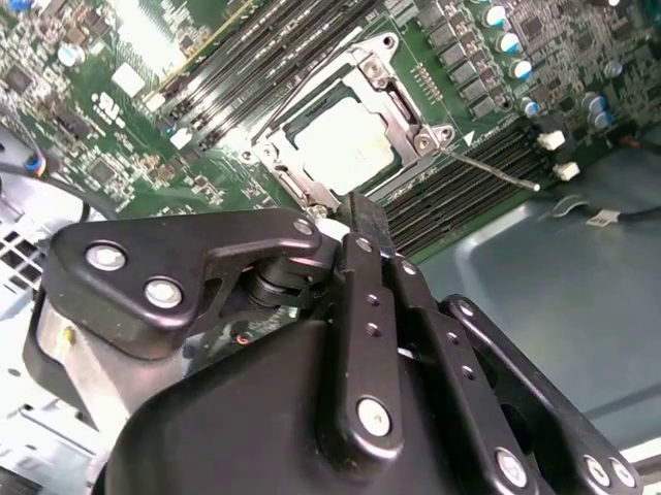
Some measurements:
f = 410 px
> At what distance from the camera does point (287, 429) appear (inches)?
about 2.5 in
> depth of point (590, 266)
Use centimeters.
about 18.4 cm
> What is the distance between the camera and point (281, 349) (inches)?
about 3.0 in
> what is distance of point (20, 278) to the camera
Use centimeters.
about 25.0 cm
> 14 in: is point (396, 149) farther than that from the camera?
no
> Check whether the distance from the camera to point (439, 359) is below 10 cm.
yes
